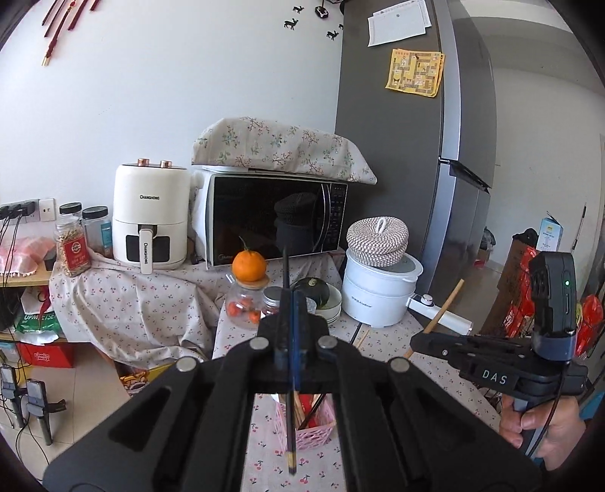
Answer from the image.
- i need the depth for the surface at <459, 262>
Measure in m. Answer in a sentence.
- The surface at <459, 262> sits about 0.865 m away.
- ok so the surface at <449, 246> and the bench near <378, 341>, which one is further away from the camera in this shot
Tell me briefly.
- the surface at <449, 246>
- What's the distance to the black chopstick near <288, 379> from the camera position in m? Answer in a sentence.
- I'd say 0.068 m.
